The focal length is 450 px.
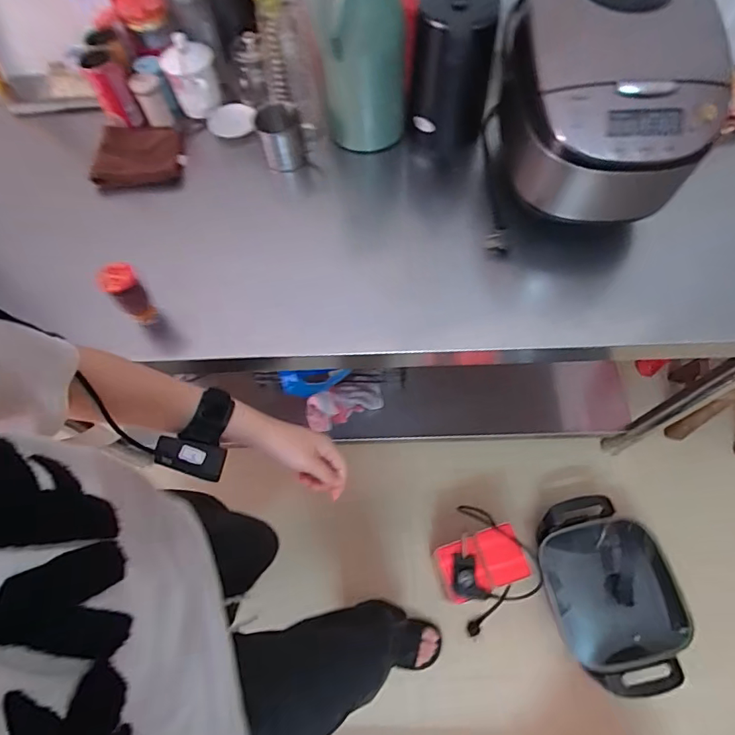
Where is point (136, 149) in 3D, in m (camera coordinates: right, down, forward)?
(-0.426, -0.402, 0.837)

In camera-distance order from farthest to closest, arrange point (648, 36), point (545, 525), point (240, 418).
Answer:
point (545, 525)
point (648, 36)
point (240, 418)

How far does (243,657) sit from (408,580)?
0.662 meters

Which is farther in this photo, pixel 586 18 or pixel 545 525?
pixel 545 525

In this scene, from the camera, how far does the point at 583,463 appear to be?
1.290 m

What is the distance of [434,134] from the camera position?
81.5 cm

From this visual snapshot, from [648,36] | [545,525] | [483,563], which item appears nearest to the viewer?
[648,36]

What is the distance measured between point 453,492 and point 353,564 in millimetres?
331

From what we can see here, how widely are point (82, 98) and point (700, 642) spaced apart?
1890 mm

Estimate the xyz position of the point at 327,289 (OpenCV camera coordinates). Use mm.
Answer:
(-91, -177, 1033)

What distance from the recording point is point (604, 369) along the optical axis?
1524mm

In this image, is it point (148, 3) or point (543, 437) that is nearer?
point (148, 3)

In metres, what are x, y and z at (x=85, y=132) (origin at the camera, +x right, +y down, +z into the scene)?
(-0.562, -0.469, 0.904)

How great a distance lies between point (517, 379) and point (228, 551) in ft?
2.713

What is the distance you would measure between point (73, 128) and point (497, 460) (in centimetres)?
125.7

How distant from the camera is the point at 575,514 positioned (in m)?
1.169

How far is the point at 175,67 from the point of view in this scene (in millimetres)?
777

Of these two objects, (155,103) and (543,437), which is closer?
(155,103)

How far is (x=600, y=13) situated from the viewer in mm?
606

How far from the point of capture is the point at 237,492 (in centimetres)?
119.2

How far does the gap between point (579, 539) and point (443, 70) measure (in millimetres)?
1146

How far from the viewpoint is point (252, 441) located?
1.661 ft

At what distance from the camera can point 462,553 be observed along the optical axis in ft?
3.448
